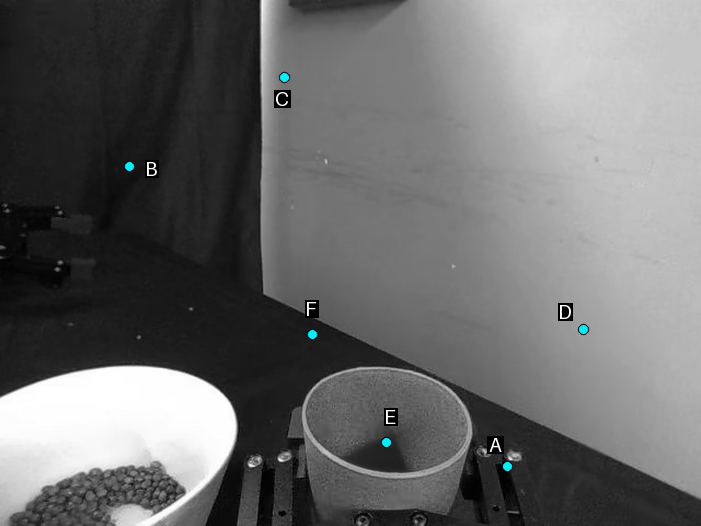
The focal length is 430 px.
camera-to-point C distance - 94 cm
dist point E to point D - 59 cm
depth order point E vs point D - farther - point D
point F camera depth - 52 cm
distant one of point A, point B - point B
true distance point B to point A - 92 cm
